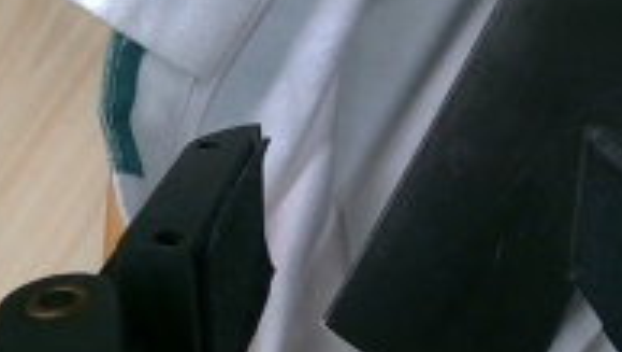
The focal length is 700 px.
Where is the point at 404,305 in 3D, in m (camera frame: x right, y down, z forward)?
(0.022, 0.030, 0.161)

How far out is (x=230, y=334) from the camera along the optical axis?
9.1cm

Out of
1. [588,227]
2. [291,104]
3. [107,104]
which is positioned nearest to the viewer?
[588,227]

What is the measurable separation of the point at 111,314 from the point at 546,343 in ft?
0.361

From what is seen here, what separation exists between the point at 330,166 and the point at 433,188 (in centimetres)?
4.6

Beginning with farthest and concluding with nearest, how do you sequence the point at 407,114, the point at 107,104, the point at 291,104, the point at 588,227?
1. the point at 407,114
2. the point at 291,104
3. the point at 107,104
4. the point at 588,227

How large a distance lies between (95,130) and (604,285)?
0.666 feet

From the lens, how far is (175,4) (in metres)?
0.158

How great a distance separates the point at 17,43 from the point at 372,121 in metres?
0.140

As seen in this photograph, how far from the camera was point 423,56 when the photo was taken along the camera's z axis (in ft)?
0.739

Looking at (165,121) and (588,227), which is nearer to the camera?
(588,227)

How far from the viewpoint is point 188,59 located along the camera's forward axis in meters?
0.165

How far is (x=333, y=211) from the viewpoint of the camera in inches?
8.65

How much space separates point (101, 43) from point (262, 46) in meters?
0.104

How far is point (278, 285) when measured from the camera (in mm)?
189

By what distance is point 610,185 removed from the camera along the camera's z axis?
0.093m

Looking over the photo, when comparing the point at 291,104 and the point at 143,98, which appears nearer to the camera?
the point at 143,98

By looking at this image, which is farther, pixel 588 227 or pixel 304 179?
pixel 304 179

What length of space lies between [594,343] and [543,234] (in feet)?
0.160

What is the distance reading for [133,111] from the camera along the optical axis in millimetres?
161

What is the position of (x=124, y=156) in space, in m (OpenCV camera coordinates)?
(-0.039, -0.004, 0.152)

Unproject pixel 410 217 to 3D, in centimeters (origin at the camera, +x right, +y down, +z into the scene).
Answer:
(2.4, 1.0, 16.3)

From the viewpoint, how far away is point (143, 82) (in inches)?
6.39
